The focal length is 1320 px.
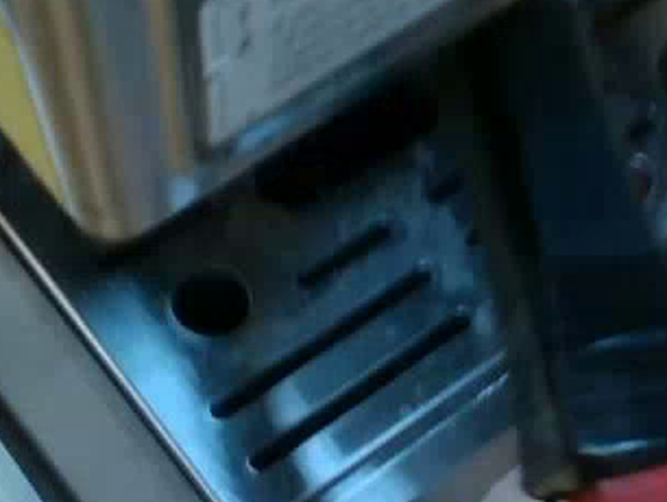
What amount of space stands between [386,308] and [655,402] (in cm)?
15.3

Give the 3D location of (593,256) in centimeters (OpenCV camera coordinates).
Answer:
(3.7, 0.1, 18.9)

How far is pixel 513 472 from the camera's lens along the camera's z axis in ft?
1.205

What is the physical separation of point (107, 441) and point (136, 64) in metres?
0.200

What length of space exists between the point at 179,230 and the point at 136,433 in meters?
0.054

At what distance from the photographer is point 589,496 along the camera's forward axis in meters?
0.181

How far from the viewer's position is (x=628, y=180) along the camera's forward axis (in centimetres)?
19.7

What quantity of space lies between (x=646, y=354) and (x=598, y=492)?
0.80 inches

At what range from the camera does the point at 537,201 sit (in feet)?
0.633

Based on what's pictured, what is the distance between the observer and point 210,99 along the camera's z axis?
0.137 m

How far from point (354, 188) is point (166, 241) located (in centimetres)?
5.0

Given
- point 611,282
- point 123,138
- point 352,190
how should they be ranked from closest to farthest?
point 123,138 < point 611,282 < point 352,190

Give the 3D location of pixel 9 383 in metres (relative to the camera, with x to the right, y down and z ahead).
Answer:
(-0.077, 0.032, 0.317)

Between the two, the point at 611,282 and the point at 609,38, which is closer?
the point at 611,282

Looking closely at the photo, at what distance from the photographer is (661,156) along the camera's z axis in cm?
35.2

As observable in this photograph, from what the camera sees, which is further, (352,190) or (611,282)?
(352,190)

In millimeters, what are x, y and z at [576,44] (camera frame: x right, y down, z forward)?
(37, -32, 205)

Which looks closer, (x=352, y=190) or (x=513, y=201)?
(x=513, y=201)

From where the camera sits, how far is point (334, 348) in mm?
323

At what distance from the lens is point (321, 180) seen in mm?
346

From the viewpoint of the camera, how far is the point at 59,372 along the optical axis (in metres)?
0.318

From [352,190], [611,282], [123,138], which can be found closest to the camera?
[123,138]
